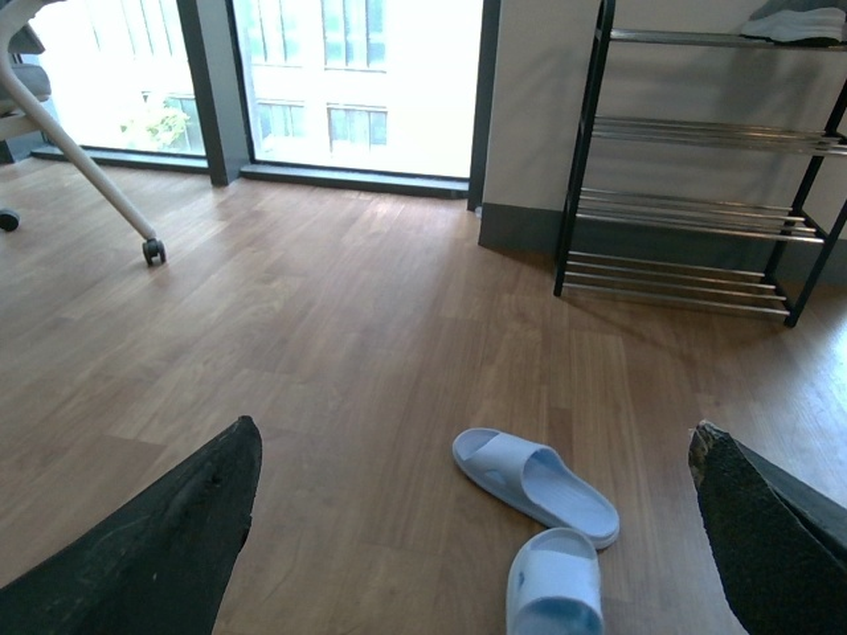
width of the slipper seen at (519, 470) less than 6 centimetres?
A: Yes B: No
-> B
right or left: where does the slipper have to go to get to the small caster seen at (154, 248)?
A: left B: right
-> A
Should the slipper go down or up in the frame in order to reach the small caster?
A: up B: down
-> A
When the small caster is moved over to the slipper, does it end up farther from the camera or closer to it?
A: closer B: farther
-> A
